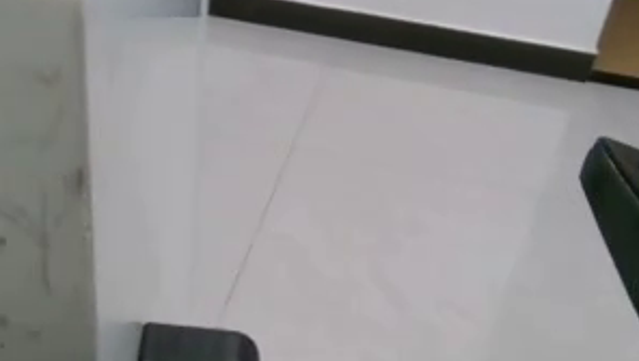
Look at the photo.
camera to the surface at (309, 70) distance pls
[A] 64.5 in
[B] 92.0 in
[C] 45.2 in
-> A
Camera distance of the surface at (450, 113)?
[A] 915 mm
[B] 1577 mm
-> B
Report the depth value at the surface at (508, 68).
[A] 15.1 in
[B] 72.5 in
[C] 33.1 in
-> B
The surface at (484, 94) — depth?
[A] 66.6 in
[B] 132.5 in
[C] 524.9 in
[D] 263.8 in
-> A
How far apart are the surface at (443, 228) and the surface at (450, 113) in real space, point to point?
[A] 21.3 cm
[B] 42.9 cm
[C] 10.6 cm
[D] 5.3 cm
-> B
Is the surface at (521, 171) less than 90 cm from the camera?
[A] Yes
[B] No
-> B
